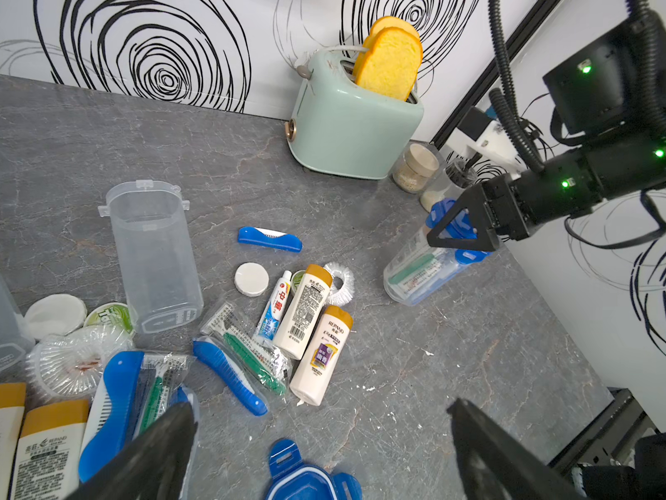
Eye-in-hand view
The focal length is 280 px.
camera range to the spot at 288,97 = 62.2 cm
the spot at 624,216 depth value = 59.5 cm
the spot at 352,260 distance from the spot at 624,216 = 57.6 cm
measured depth of the spot at 256,264 = 38.2 cm
nearest pick (the spot at 261,335, the spot at 352,260) = the spot at 261,335
the spot at 109,281 depth (from camera) = 30.3 cm
line length the spot at 261,335 to the spot at 256,264 = 9.2 cm
the spot at 600,278 camera depth = 62.9 cm
